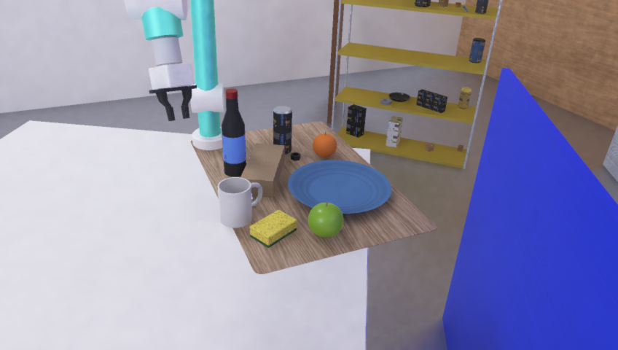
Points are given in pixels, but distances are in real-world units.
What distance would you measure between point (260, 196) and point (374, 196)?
28.8 centimetres

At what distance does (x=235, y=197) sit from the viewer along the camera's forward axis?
1055 millimetres

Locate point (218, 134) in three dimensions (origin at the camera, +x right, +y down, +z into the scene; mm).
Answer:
(-268, -119, 1426)

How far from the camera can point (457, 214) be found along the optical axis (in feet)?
7.777

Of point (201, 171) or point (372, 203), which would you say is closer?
point (372, 203)

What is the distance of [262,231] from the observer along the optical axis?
1.036 m

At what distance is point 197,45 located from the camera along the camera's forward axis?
4.298ft

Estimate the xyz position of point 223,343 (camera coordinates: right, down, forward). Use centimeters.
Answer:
(-14.4, 28.3, 81.4)

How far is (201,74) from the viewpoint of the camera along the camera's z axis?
1.334 metres

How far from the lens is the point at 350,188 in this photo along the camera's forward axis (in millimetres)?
1252

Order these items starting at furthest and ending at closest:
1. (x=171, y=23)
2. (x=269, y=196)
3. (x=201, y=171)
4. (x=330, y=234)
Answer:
1. (x=201, y=171)
2. (x=269, y=196)
3. (x=330, y=234)
4. (x=171, y=23)

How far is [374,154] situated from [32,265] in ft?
7.142

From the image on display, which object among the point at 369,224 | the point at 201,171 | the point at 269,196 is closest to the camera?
the point at 369,224

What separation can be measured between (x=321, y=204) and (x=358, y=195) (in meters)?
0.193

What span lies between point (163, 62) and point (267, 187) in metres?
0.474

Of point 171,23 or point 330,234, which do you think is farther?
point 330,234

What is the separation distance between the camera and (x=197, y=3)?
4.166ft

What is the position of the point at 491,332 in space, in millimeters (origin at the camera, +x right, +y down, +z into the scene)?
(452, 391, 1197)

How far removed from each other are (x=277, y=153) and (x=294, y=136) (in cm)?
22.0

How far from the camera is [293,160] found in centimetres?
138.2

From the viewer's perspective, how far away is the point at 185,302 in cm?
89.2

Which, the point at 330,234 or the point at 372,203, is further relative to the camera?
the point at 372,203

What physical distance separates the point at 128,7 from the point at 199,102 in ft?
1.920
